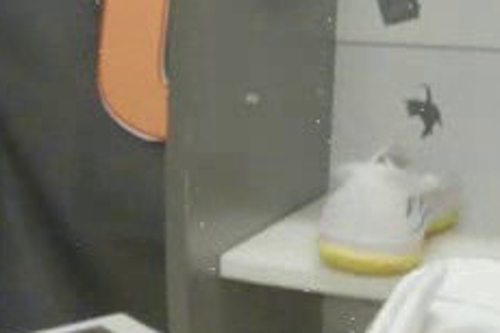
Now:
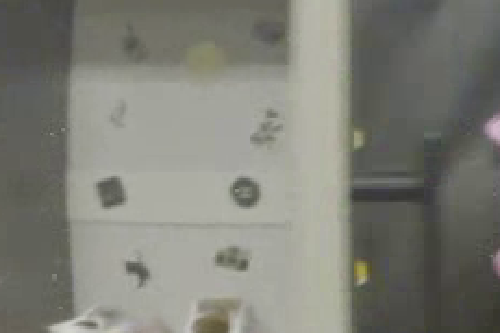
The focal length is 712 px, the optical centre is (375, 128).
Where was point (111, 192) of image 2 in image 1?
[398, 4]
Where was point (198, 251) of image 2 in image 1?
out of view
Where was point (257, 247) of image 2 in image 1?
out of view
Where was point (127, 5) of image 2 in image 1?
out of view
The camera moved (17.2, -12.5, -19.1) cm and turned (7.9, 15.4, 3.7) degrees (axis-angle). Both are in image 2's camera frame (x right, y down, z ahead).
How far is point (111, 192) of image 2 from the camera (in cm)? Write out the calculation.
Same point in image 1: (398, 4)
Lens distortion: too large to triangulate
Depth by eye ≈ 84.3 cm
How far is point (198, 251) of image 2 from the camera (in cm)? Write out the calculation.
Same point in image 1: out of view, so can't triangulate
Depth by eye ≈ 84.1 cm
